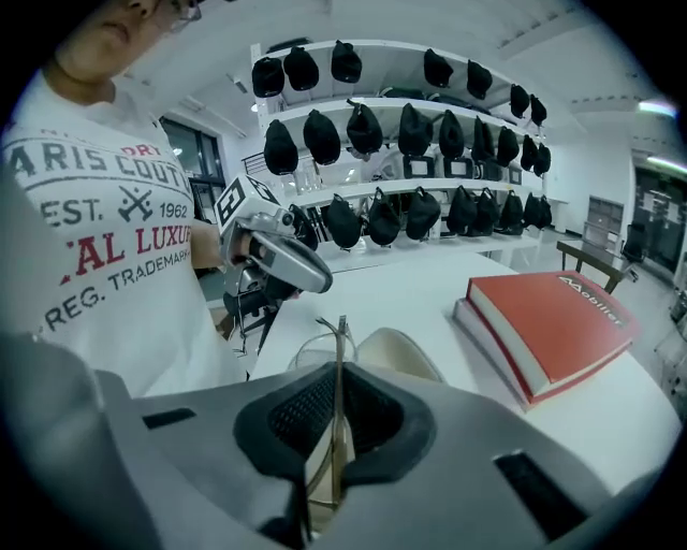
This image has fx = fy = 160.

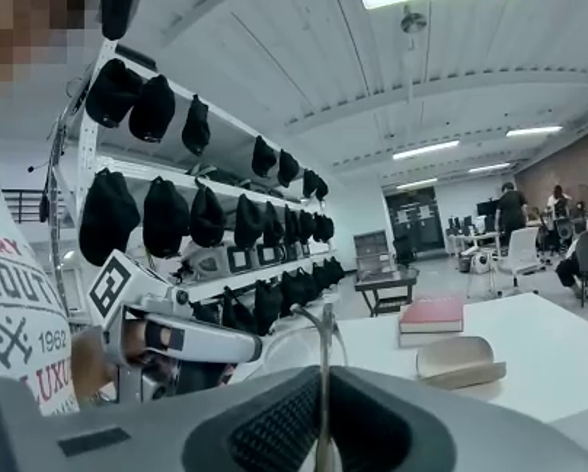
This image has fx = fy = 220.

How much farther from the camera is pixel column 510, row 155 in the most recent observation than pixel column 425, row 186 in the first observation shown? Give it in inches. 111.8 inches
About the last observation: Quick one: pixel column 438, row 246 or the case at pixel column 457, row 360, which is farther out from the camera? pixel column 438, row 246
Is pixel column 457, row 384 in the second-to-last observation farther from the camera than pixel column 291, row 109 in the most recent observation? no
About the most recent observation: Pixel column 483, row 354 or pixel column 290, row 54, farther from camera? pixel column 290, row 54
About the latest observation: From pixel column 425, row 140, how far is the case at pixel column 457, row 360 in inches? 184.1 inches
